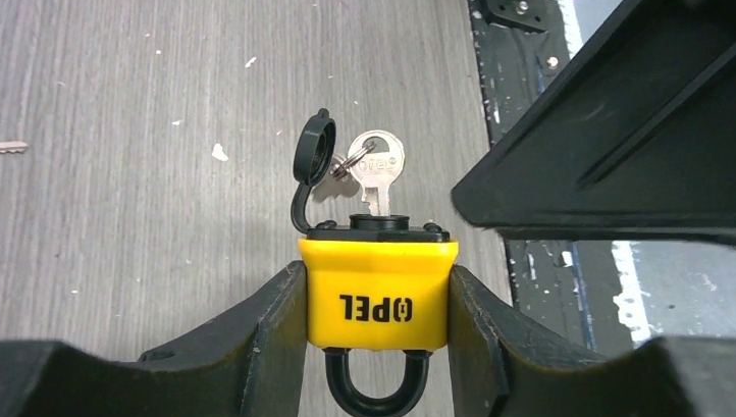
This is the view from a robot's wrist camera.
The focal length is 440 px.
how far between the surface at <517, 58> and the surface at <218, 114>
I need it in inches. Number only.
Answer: 10.1
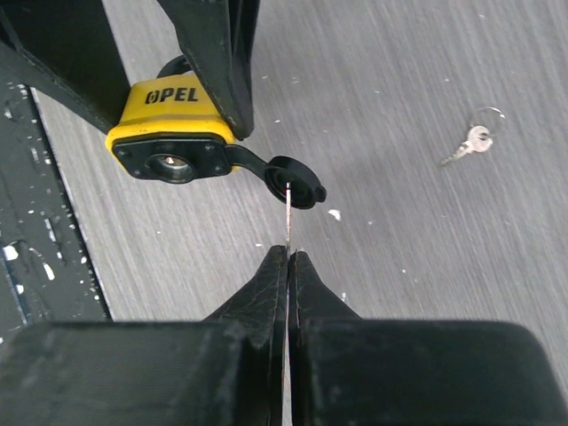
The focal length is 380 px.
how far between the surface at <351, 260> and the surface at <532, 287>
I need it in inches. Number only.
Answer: 5.5
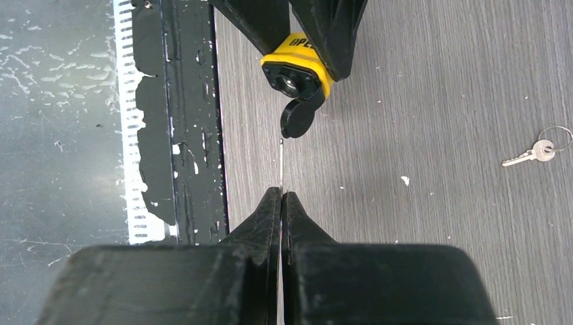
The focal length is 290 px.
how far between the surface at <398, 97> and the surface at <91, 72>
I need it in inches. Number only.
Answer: 14.6
